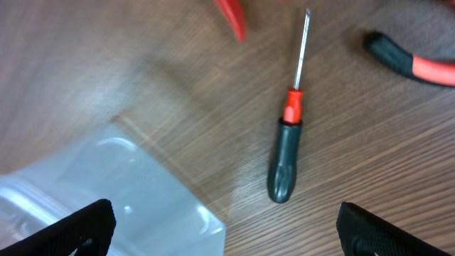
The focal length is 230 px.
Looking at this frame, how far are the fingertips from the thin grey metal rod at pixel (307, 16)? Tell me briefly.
Estimated at 126 mm.
